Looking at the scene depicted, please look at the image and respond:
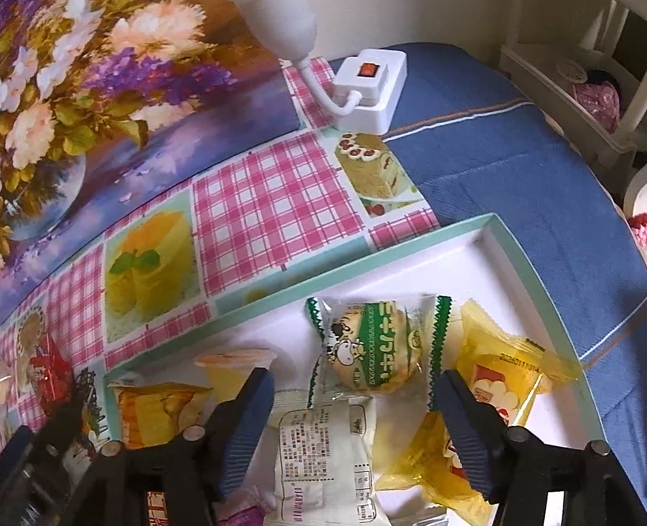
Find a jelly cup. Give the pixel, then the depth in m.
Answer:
(232, 368), 0.146 m

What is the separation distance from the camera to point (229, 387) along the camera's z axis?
14.8cm

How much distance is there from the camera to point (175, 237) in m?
0.244

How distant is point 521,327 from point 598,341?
6.8cm

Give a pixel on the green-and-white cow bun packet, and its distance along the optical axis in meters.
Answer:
(376, 348), 0.152 meters

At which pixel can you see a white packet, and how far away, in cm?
(326, 468), 12.8 cm

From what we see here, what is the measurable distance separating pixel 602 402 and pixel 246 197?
313 millimetres

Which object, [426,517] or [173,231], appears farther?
[173,231]

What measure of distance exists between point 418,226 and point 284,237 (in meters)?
0.095

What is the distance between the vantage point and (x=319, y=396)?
0.158 metres

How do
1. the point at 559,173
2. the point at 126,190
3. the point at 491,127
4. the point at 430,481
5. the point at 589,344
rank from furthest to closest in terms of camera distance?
1. the point at 126,190
2. the point at 491,127
3. the point at 559,173
4. the point at 589,344
5. the point at 430,481

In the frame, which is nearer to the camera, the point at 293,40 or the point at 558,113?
the point at 293,40

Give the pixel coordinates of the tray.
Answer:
[397, 250]

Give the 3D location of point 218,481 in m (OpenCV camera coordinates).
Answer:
(-0.027, 0.052, 0.057)

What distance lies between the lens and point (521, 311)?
15.9 centimetres

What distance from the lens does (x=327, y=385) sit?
0.159 meters

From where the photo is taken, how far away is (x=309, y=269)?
20.4 cm

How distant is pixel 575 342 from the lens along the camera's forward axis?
146mm

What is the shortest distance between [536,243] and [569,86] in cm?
35.4

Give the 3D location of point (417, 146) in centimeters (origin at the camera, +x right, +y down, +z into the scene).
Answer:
(7.7, -10.0, 23.5)

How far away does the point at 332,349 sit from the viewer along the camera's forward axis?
15.8 cm

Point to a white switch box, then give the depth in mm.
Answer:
(372, 85), 207 mm

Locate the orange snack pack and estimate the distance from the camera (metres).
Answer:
(158,409), 0.129 metres
